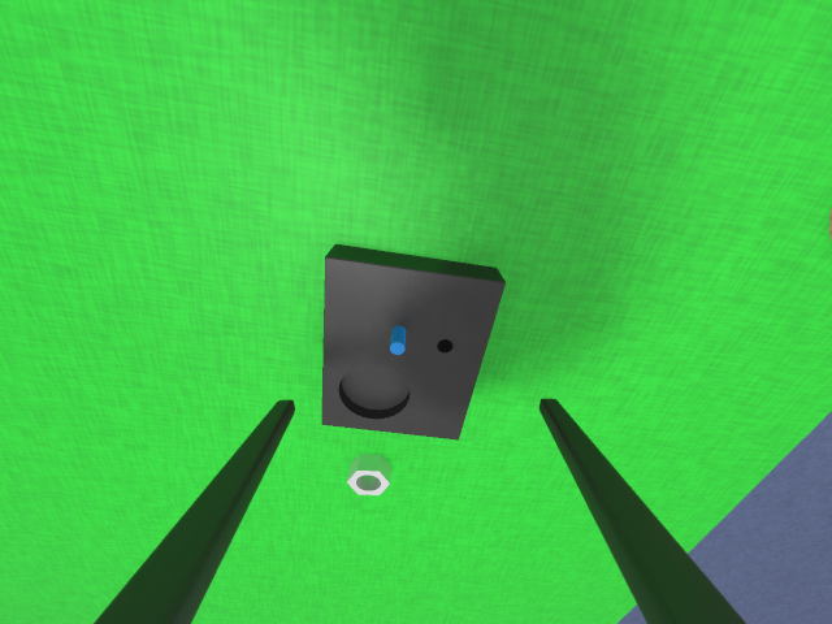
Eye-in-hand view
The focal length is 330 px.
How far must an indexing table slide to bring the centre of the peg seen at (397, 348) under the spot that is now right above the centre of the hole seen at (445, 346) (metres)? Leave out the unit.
0.024

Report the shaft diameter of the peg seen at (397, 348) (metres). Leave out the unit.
0.007

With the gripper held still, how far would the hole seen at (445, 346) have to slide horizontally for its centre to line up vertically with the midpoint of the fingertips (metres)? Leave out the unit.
0.015

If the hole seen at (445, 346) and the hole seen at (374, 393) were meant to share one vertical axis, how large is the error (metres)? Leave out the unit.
0.048

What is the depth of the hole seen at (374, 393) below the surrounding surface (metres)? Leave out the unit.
0.007

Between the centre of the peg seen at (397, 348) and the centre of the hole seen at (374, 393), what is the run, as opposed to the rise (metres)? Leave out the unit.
0.041

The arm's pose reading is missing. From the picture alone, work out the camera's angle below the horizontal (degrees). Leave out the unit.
62

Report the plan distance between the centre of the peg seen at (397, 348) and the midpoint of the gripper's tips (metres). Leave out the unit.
0.017

